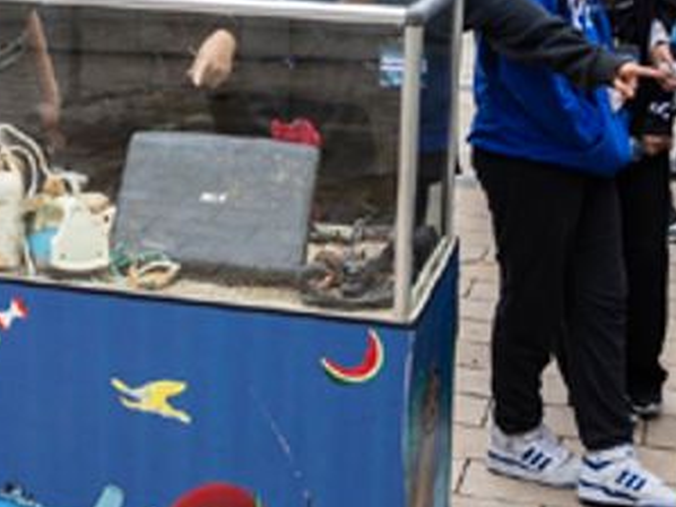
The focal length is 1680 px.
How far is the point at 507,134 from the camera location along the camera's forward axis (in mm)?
4084

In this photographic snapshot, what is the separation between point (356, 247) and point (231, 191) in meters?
0.26

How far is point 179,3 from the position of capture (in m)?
3.12

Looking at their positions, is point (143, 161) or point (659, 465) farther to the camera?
point (659, 465)

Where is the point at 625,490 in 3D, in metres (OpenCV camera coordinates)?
(0.71, 0.58, 4.25)

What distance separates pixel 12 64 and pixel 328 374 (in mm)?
884

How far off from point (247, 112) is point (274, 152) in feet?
0.30

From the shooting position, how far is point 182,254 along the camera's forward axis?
323 cm

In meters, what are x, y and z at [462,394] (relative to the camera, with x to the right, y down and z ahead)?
(0.37, 0.42, 5.11)

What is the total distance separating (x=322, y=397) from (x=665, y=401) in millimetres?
2235

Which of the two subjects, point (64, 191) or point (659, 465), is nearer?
point (64, 191)

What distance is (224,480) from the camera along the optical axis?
3221 mm

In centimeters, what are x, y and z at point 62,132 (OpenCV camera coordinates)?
(-55, -24, 330)

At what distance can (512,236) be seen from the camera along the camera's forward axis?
13.7ft

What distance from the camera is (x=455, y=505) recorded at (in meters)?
4.33

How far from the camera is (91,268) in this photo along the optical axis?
3244 millimetres

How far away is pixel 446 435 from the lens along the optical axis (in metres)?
3.66

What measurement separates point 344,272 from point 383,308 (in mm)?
104

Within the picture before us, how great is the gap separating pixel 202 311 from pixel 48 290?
312 millimetres

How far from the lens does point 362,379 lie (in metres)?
3.12

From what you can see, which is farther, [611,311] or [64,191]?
[611,311]
